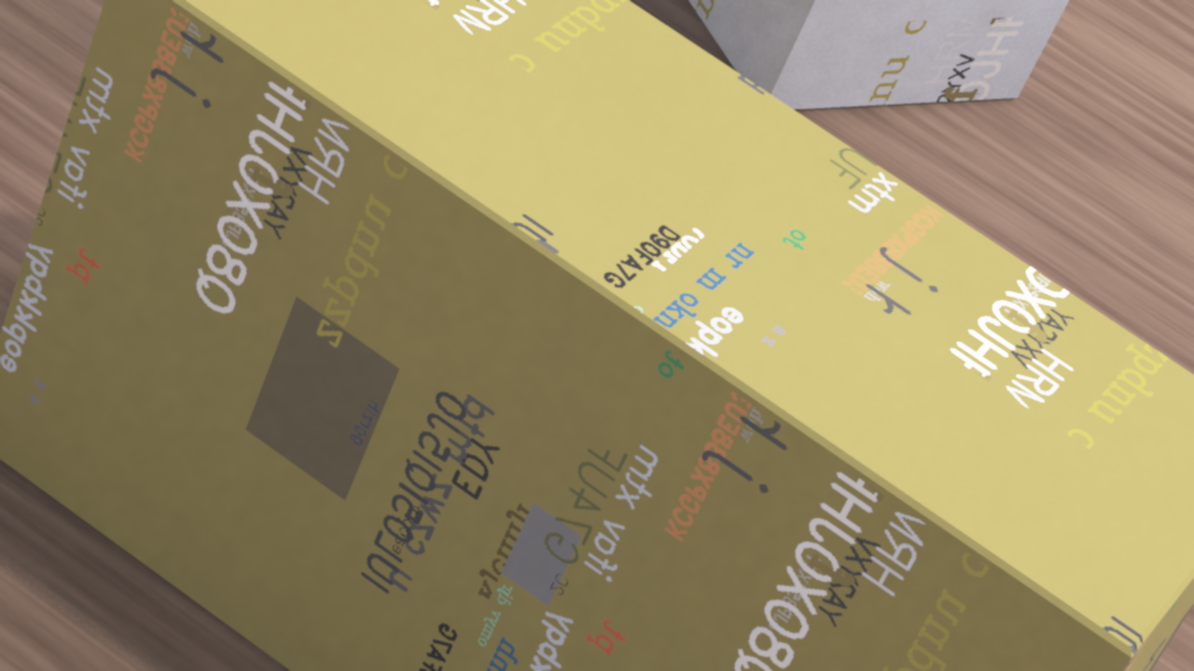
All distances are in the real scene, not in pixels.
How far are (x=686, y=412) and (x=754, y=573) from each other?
27 millimetres

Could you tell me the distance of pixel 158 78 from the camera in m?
0.551

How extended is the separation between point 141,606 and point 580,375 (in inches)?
3.99

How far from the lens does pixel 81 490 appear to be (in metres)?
0.600

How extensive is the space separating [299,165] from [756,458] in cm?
8.2

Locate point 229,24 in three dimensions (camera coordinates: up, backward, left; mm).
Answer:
(46, -541, 54)

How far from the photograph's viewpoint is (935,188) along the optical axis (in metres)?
0.754

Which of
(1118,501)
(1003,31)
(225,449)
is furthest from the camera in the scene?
(1003,31)

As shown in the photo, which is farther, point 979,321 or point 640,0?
point 640,0

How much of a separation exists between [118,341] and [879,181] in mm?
123

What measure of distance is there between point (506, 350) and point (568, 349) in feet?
0.036

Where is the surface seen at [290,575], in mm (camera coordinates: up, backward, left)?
(-38, -584, 49)

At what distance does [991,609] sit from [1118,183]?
0.278 m

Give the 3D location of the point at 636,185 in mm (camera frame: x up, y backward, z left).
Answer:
(22, -546, -6)

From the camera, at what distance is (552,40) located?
1.855 feet

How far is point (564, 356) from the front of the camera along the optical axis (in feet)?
1.752

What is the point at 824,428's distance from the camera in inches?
20.42

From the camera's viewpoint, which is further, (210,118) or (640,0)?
(640,0)

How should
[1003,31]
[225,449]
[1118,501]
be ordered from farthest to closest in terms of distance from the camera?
[1003,31], [225,449], [1118,501]

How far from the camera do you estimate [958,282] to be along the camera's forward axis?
0.555 m

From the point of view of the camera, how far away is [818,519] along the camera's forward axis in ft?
1.717

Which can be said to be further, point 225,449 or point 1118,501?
point 225,449

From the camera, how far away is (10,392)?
1.962 ft
